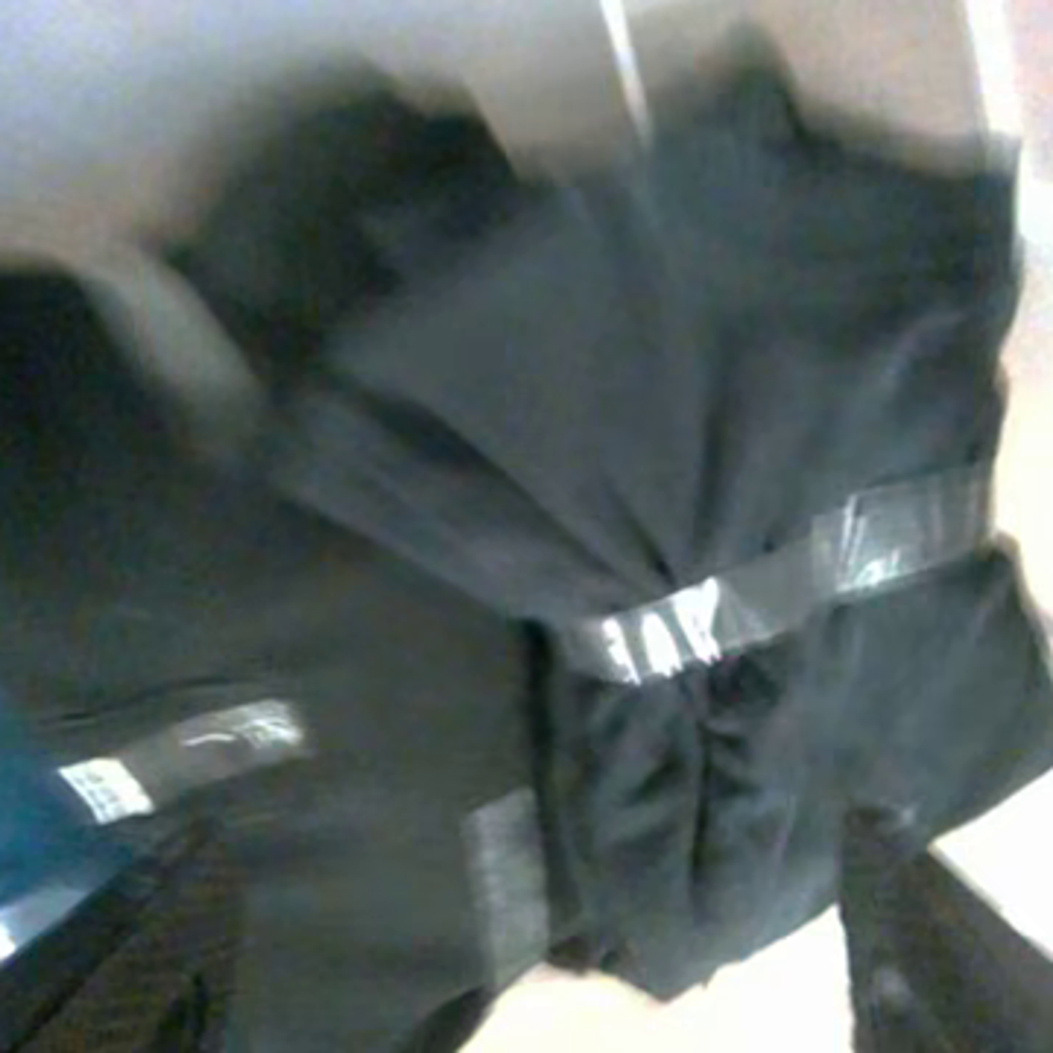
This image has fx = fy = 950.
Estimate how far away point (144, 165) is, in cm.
20.8
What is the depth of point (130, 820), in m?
0.18
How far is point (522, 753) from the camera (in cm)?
18.2
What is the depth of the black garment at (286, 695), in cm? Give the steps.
Actual size ≈ 16.8 cm
Edge pixels: (7, 275), (488, 998)
Size in the image = √((488 - 7)² + (998 - 275)²) = 868 px
Depth = focal length · actual size / size in the image = 950 · 16.8 / 868 = 18.4 cm
